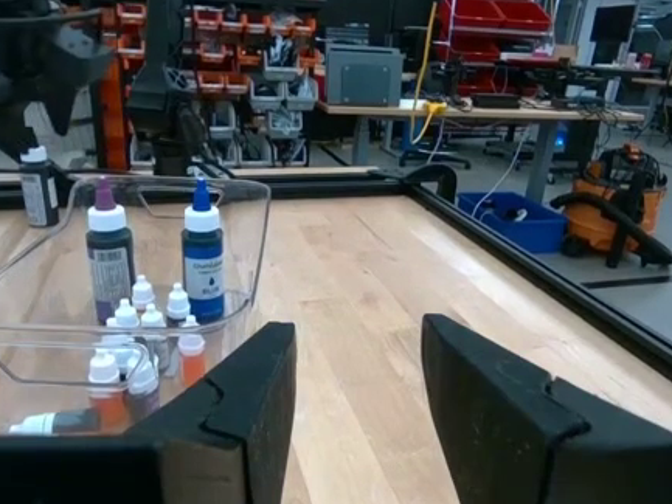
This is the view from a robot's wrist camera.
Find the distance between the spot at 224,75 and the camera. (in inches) around 85.6in
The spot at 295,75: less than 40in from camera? nope
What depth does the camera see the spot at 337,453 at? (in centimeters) around 30.3cm
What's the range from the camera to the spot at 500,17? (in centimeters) around 361.9cm
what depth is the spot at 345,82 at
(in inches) around 89.0in
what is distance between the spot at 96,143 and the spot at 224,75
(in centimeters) around 79.2cm
